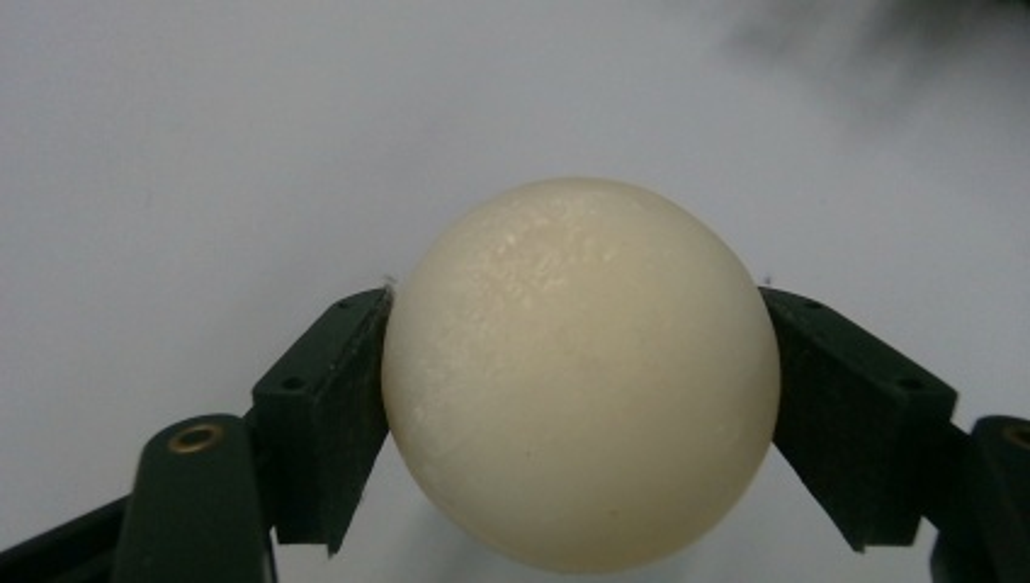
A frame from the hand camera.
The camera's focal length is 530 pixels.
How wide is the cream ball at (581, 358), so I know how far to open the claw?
2.4 inches
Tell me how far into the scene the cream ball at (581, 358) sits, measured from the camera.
2.9 inches
